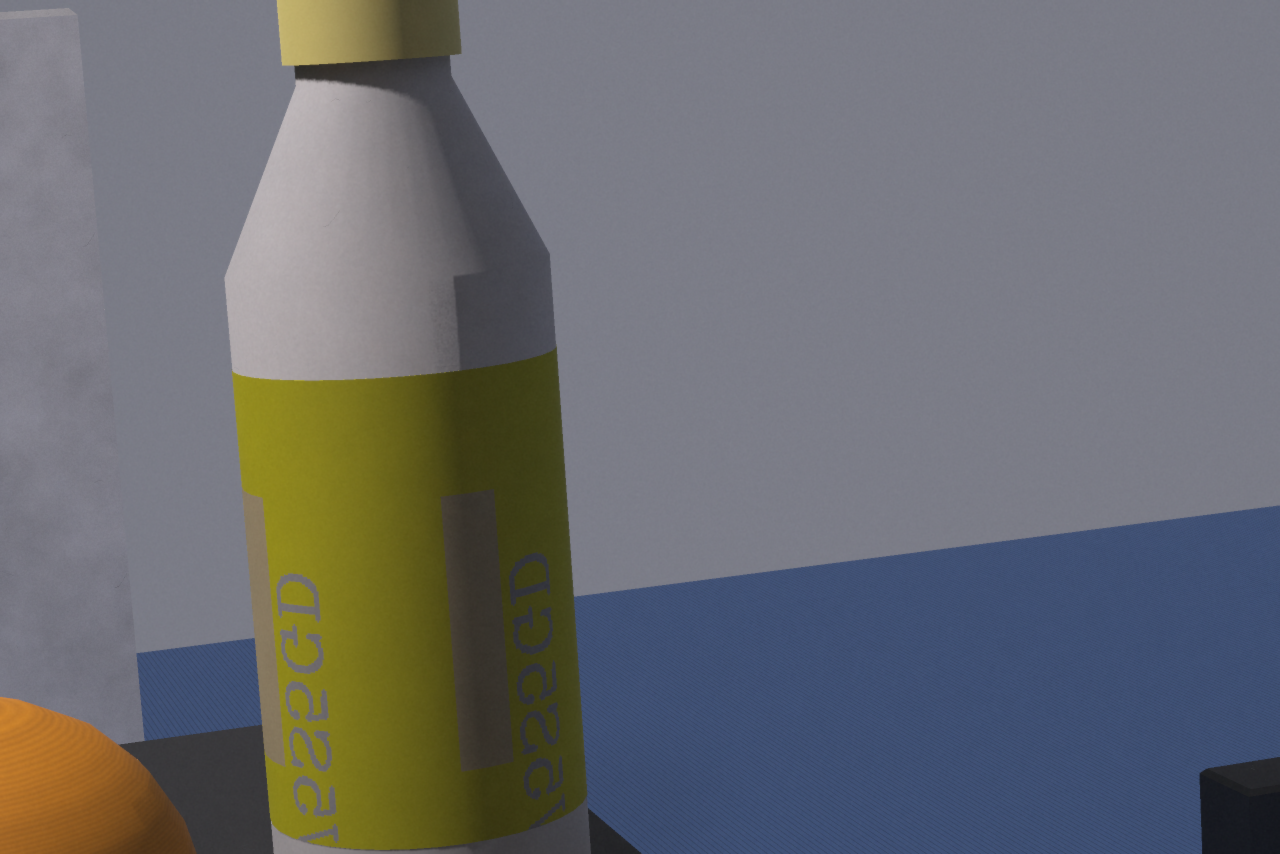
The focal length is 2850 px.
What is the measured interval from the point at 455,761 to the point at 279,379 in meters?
0.07

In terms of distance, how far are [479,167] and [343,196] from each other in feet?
0.08

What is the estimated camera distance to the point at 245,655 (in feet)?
15.79

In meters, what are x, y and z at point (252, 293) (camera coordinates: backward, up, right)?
(-0.464, 0.022, -0.063)

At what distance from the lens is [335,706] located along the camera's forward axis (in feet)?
1.53

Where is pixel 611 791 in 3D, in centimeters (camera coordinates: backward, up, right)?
(-384.1, -49.1, -3.8)

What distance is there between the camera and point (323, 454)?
0.46 meters

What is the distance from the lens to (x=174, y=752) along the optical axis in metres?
0.60

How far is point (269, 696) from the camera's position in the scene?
0.48 m

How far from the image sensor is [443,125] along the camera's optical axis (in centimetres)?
46.6

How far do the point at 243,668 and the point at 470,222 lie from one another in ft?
14.18

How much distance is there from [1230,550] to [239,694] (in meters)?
1.82

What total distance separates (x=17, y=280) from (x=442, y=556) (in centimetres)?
113.2

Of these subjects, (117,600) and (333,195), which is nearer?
(333,195)

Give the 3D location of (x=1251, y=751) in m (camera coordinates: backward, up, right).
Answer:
(-3.835, -0.437, 0.823)

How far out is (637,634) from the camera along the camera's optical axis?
4.78 meters

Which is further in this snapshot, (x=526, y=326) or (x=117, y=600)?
(x=117, y=600)

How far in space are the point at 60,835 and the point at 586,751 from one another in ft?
12.21

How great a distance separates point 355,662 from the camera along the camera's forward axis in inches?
18.29

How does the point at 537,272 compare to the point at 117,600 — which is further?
the point at 117,600

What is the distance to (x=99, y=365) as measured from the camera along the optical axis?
1567 millimetres
